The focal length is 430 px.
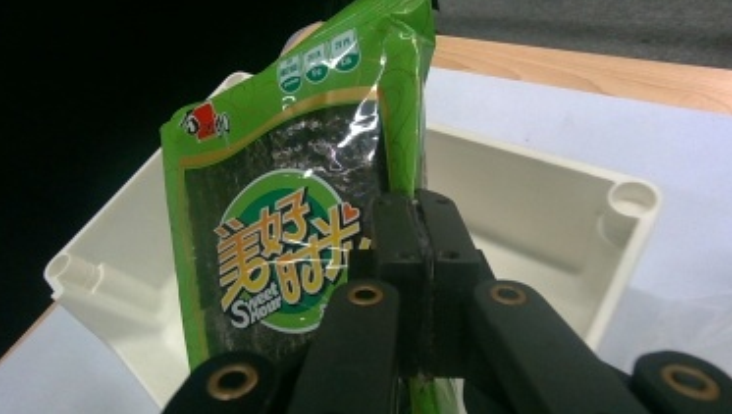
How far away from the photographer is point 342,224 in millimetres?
115

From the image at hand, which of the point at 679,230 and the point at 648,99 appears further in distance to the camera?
the point at 648,99

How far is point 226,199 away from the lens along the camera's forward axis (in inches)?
5.50

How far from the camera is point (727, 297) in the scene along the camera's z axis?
0.691 ft

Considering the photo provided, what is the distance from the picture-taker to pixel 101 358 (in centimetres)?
32.1

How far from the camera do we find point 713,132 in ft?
0.84

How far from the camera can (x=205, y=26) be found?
0.89 meters

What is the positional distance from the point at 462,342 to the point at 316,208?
5.8cm

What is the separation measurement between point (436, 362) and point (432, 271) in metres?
0.02

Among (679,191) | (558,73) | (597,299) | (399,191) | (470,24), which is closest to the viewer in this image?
(399,191)

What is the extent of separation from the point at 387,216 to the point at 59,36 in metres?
0.80

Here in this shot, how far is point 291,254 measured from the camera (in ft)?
0.40

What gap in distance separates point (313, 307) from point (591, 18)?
4.678ft

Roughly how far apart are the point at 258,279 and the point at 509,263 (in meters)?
0.17

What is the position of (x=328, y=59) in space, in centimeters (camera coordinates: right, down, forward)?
(-1.1, -4.2, 12.2)

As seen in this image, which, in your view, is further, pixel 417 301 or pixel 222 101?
pixel 222 101

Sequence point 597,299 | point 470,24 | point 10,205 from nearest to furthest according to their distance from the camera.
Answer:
point 597,299 < point 10,205 < point 470,24

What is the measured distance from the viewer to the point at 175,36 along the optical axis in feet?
2.74

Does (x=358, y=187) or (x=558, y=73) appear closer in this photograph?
(x=358, y=187)

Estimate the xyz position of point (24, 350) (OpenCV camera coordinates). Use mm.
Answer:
(-277, 116, 351)

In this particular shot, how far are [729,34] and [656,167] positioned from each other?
45.10 inches

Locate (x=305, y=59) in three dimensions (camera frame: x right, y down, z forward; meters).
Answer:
(-0.018, -0.044, 0.127)

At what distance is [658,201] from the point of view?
6.41 inches
